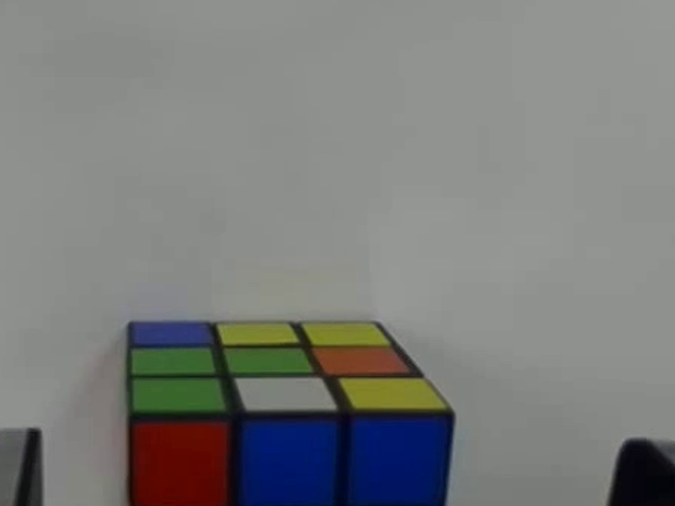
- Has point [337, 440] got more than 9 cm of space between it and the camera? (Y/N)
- Y
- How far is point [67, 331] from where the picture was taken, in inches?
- Point [67, 331] sits about 8 in away.
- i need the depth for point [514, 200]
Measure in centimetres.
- Depth: 22 cm.
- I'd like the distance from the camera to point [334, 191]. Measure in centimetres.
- Maybe 22 cm.
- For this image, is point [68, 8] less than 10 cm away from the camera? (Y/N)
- N
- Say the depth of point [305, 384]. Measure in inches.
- Point [305, 384] sits about 7 in away.
